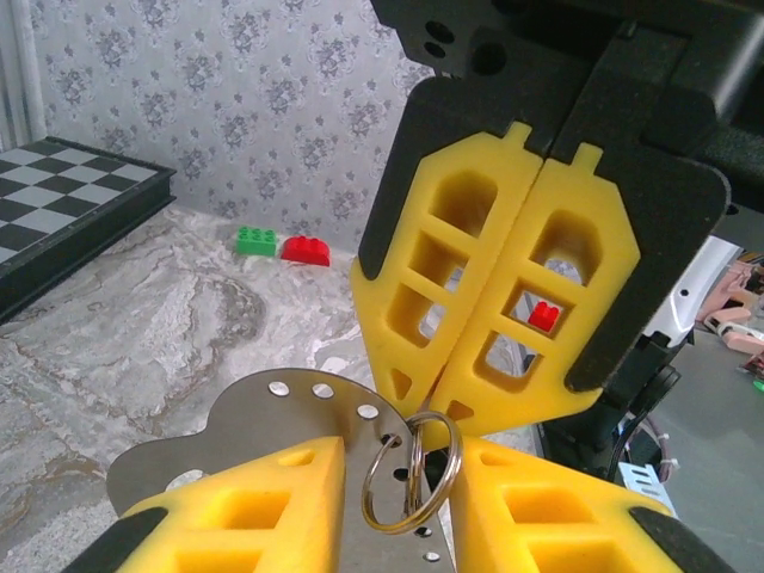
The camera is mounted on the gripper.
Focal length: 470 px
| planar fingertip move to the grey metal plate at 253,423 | Left by 0.028 m, up by 0.007 m. |
